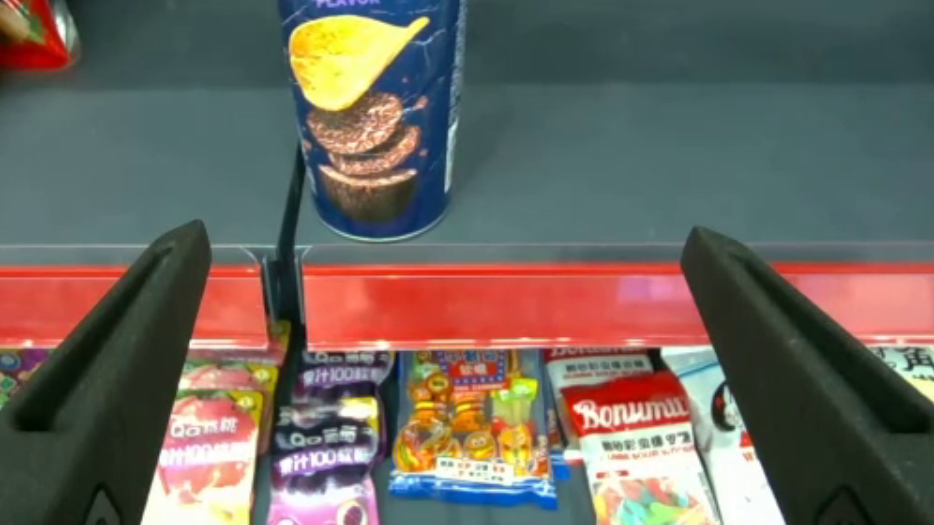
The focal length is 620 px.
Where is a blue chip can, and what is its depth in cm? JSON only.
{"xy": [366, 77], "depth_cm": 22.2}
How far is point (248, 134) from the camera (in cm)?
34.2
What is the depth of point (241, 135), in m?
0.341
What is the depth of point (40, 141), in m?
0.344
